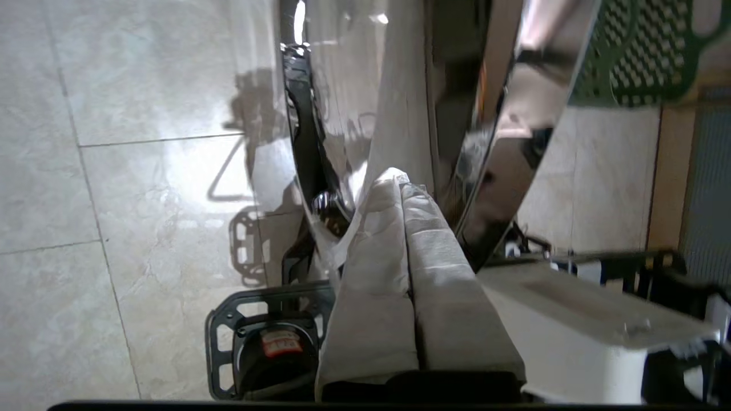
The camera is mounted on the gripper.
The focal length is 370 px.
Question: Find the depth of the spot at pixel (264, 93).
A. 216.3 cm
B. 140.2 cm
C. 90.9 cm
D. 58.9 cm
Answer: C

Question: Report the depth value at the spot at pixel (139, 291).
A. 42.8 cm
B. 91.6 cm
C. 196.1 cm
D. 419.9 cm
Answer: B

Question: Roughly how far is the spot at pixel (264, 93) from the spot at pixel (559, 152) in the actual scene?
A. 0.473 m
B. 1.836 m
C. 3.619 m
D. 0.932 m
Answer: D

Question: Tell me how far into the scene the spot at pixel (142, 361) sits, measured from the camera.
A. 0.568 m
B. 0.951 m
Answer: B

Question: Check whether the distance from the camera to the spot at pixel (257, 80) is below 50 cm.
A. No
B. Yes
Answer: A

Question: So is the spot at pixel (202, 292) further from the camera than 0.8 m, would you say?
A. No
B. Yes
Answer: B

